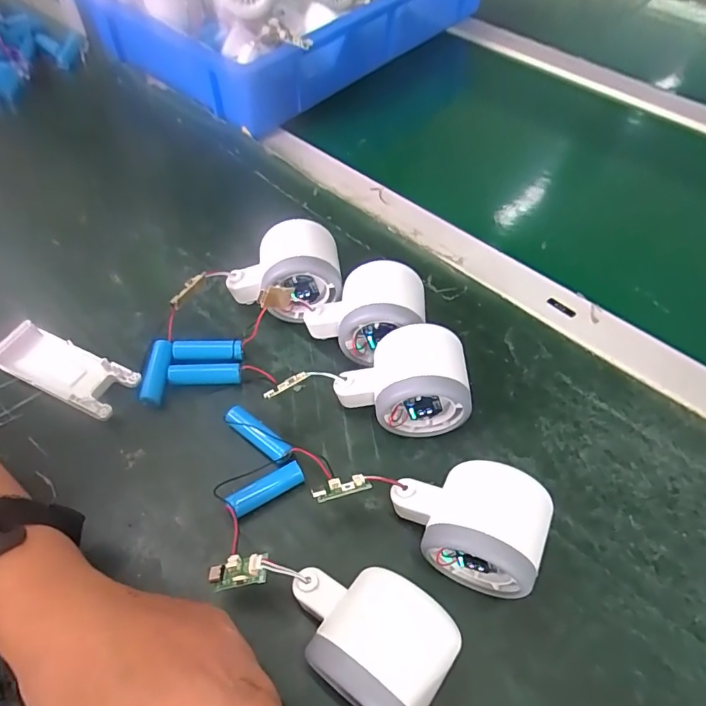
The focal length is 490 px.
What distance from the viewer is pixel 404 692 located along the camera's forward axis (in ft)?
0.648

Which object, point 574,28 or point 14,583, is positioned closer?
point 14,583

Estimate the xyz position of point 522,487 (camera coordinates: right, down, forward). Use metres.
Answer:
(0.090, 0.073, 0.259)

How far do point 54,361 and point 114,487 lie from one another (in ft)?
0.373

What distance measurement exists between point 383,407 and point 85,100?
0.512 meters

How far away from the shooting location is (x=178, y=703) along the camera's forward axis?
16.9cm

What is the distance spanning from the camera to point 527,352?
14.70 inches

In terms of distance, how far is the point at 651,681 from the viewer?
248 mm

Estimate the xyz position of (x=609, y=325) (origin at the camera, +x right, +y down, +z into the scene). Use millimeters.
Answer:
(195, -18, 389)

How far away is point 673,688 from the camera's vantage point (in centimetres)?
24.6

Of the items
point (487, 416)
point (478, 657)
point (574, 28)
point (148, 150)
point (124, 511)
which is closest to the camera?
point (478, 657)

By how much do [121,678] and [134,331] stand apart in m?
0.257

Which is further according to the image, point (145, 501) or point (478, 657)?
point (145, 501)

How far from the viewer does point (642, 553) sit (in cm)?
28.8

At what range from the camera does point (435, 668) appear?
0.671 ft

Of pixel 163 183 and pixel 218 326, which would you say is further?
pixel 163 183

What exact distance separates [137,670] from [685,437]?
0.351m

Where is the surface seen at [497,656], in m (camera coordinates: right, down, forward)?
(0.077, 0.163, 0.251)

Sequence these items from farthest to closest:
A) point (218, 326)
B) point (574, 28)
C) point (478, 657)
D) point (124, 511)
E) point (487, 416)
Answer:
point (574, 28) > point (218, 326) > point (487, 416) > point (124, 511) > point (478, 657)

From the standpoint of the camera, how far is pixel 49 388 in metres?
0.337

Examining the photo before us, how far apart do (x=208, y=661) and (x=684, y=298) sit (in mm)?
1207

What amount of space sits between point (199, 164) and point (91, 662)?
0.446 metres

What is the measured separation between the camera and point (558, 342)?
15.01 inches
